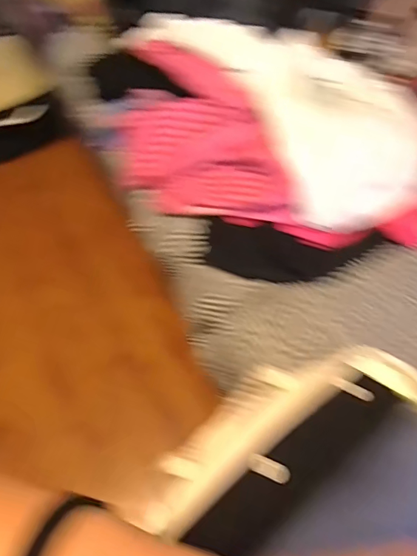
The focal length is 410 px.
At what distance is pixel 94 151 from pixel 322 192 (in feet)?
1.908

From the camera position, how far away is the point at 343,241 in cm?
78.3

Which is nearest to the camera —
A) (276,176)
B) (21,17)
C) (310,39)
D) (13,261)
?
(276,176)

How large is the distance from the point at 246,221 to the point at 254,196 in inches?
1.98

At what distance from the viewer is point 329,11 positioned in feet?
3.295

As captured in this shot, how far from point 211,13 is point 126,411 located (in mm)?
987

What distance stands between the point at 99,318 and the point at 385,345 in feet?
2.410

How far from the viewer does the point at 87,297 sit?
45.94 inches

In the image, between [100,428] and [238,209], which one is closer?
[238,209]

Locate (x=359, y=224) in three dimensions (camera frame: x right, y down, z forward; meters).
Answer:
(0.282, -0.102, 0.784)

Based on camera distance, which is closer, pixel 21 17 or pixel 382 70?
pixel 382 70

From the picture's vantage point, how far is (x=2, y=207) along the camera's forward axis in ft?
5.588

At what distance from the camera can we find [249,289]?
2.638ft

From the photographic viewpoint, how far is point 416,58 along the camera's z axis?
0.934 metres

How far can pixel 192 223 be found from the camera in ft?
2.756

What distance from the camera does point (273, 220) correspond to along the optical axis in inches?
31.35

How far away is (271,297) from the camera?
78.5 cm

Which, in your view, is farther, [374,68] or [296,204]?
[374,68]

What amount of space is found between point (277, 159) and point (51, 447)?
32.30 inches

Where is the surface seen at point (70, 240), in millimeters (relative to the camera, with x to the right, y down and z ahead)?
(-441, -122, 1303)

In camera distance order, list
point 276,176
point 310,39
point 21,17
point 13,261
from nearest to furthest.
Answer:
point 276,176, point 310,39, point 13,261, point 21,17

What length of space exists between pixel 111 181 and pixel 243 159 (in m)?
0.377

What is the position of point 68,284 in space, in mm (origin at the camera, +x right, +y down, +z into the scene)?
(-405, 19, 1186)
